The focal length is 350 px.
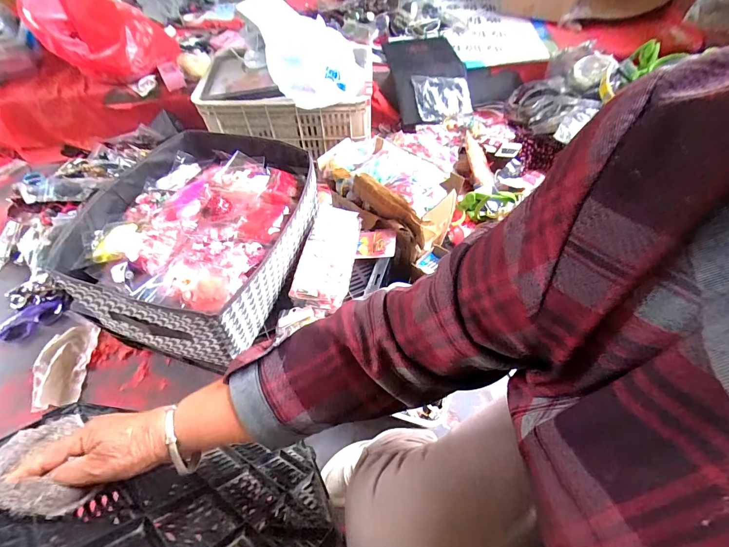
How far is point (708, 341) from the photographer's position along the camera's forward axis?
4.79 inches

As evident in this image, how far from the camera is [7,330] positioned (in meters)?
0.878

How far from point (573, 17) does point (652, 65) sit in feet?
1.746

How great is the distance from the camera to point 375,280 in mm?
735

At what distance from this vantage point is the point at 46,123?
1.292m

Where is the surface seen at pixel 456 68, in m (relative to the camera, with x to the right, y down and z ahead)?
(0.333, -0.737, 1.254)

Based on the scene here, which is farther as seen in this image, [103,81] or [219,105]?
[103,81]

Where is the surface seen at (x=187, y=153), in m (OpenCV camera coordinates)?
(-0.385, -0.260, 0.757)

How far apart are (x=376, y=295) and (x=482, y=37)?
145.3 centimetres

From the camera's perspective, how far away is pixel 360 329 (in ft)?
1.018

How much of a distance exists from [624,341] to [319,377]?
222 mm

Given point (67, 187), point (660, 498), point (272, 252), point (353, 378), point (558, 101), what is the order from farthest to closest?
point (558, 101), point (67, 187), point (272, 252), point (353, 378), point (660, 498)

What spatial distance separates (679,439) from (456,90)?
1.319m

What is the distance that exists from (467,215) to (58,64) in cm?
158.9

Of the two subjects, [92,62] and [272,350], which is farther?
[92,62]

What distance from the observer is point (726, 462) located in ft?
0.471

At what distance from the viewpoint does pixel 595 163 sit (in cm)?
15.0

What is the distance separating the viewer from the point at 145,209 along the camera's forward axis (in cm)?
66.0

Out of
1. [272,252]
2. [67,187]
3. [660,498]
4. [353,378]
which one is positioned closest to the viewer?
[660,498]

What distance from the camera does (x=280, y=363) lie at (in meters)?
0.315

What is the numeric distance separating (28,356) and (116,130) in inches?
36.52

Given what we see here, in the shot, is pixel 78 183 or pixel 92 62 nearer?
pixel 78 183

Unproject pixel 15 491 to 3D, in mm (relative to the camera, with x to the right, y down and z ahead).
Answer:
(-280, 175, 279)
